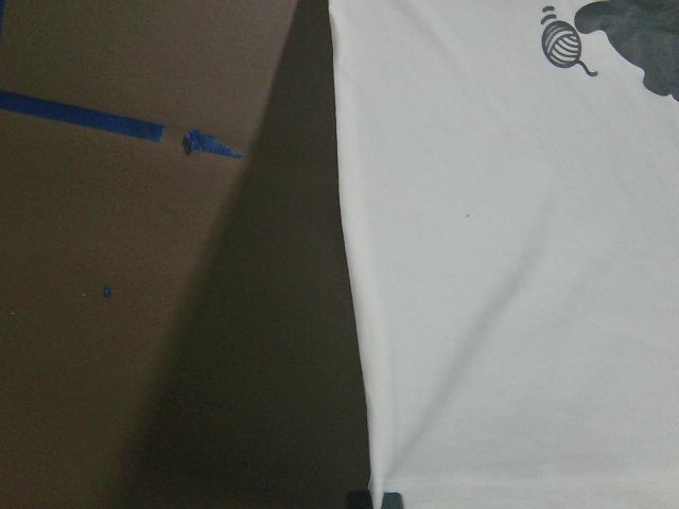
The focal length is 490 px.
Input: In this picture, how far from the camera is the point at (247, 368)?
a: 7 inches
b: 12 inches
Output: b
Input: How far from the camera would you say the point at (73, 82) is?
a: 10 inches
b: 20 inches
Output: a
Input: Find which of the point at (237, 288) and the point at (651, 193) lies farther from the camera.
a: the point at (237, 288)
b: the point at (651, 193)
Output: b
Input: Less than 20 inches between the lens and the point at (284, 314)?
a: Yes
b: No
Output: a
